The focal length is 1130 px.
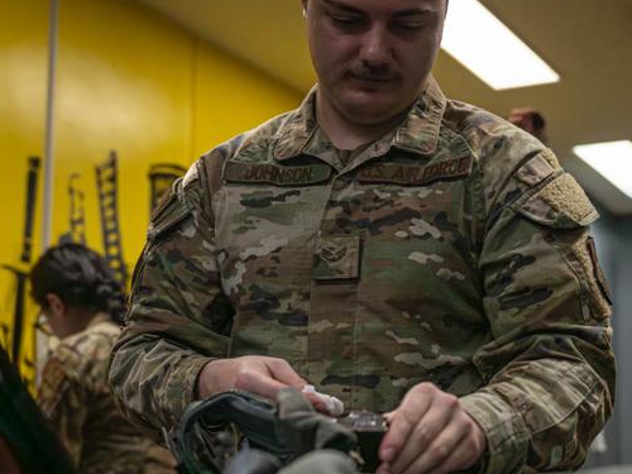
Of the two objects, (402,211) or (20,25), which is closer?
(402,211)

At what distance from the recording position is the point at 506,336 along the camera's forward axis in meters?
1.14

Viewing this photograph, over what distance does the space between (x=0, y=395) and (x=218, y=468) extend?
0.62 feet

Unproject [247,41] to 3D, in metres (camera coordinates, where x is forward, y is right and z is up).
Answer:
(4.78, -0.29, 0.83)

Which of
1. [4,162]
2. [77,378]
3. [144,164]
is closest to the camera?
[77,378]

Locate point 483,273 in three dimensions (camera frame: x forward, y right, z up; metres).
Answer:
(1.22, 0.18, -0.04)

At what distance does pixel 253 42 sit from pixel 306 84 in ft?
2.13

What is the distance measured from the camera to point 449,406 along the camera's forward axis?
946 millimetres

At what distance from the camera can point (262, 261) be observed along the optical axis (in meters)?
1.30

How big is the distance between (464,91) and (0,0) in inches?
99.2

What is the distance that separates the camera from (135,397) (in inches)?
47.9

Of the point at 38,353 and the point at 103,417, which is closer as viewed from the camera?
the point at 103,417

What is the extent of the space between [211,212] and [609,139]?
5181mm

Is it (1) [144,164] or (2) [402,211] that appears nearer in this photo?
(2) [402,211]

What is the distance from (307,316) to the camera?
1272mm

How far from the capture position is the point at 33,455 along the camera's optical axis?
940mm

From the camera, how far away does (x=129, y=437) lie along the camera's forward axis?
2.75 metres

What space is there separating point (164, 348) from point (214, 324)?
108mm

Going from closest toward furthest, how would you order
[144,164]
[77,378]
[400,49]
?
[400,49] < [77,378] < [144,164]

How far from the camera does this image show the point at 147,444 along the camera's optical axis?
2.78 meters

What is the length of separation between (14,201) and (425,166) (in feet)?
8.42

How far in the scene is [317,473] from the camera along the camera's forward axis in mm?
683

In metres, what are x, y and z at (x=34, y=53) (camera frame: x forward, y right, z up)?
(3.77, -0.93, 0.61)
